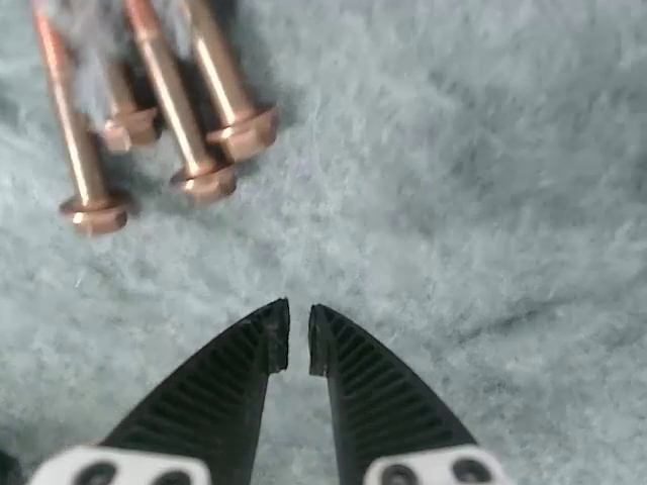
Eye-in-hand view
Question: How far is pixel x=183, y=331 away from pixel x=83, y=76? Measure in centimeters. Use a full sentence.
Answer: distance from pixel x=183, y=331 to pixel x=83, y=76 is roughly 9.7 centimeters

Question: Let me know the depth of pixel x=366, y=151. Measure in centimeters. Use a full sentence.
Answer: Looking through the camera, pixel x=366, y=151 is about 13.9 centimeters away.

Question: hey which is further back, pixel x=535, y=261 or pixel x=183, y=331
Use a full sentence.
Answer: Between pixel x=535, y=261 and pixel x=183, y=331, the more distant from the lens is pixel x=183, y=331.

Question: Pixel x=562, y=246 and pixel x=460, y=75: which one is nearer to the camera? Use a full sentence.
Answer: Of pixel x=562, y=246 and pixel x=460, y=75, the lower depth value goes to pixel x=460, y=75.

Question: Please give distance of pixel x=562, y=246 from pixel x=382, y=182. Measure in centimeters. Use a full sentence.
Answer: distance from pixel x=562, y=246 to pixel x=382, y=182 is roughly 6.3 centimeters

Question: How far does the camera sit from pixel x=382, y=182? Measure in centimeters. Use a full sentence.
Answer: Judging by eye, pixel x=382, y=182 is 14.3 centimeters from the camera.

